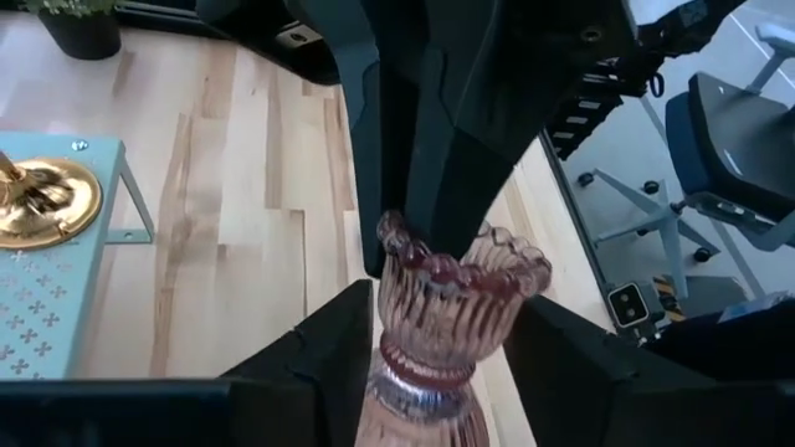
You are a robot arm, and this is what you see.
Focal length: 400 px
[request] Relative to the TCP, is the small blue-white patterned holder at column 47, row 277 off to the right? Return a boolean.
[reply] false
[request] Give the along-axis distance from the fingertip plane to the small blue-white patterned holder at column 47, row 277. I need it in centimetres.
[reply] 11.1
